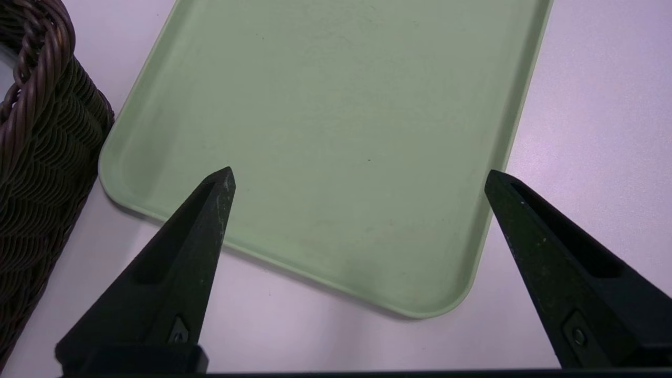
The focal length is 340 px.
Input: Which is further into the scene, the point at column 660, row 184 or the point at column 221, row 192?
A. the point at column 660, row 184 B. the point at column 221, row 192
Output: A
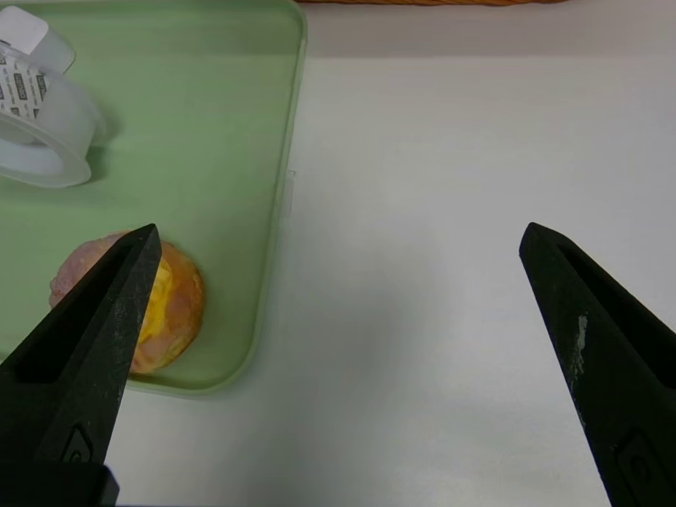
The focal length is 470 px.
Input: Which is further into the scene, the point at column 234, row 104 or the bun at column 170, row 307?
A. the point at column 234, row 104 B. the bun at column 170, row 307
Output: A
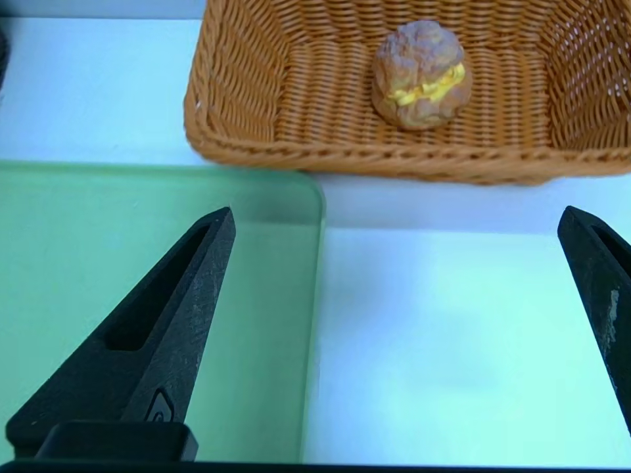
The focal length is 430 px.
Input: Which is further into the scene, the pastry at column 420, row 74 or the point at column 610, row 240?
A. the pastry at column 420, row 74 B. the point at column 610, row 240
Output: A
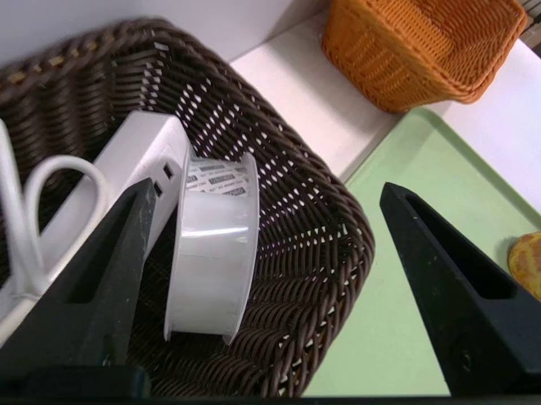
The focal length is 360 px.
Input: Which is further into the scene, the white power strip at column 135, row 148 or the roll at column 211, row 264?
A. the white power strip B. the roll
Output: A
